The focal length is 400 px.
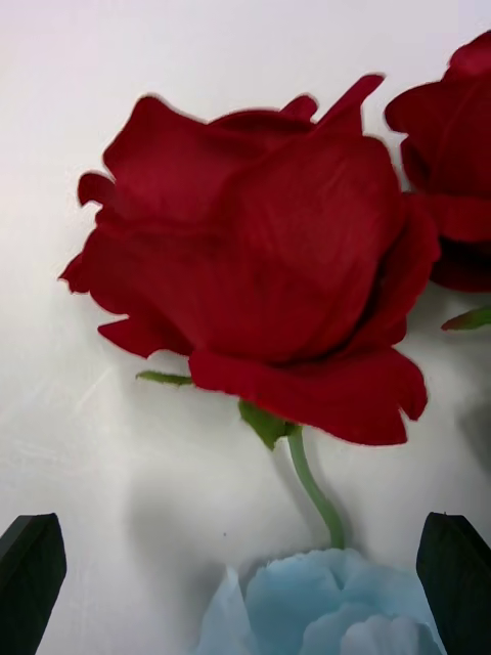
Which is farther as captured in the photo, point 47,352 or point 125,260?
point 47,352

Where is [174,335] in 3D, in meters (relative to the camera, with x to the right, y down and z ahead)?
(-0.019, 0.002, 0.111)

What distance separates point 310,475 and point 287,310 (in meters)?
0.071

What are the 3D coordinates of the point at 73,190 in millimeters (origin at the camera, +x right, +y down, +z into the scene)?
(-59, -48, 139)

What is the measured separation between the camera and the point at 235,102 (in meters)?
0.140

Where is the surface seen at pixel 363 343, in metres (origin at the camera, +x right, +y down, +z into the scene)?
(0.027, 0.004, 0.092)

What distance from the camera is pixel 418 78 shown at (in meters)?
0.139

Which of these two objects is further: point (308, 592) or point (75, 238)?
point (75, 238)

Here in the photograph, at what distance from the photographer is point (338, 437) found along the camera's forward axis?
70 mm

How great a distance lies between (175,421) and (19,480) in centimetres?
5.6

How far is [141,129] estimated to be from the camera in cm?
7.9

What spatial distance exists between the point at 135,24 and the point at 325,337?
137 millimetres

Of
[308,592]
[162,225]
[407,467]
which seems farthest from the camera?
[407,467]

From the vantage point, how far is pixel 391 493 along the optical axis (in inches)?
5.15

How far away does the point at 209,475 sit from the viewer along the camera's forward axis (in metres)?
0.133

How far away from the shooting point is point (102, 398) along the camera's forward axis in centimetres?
13.5

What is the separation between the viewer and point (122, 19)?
0.469 ft

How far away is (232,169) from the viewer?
7.6cm

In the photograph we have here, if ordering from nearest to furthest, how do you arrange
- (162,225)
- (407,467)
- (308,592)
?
1. (162,225)
2. (308,592)
3. (407,467)

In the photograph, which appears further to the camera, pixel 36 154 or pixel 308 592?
pixel 36 154

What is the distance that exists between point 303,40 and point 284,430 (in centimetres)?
13.5

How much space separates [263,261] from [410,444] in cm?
9.1
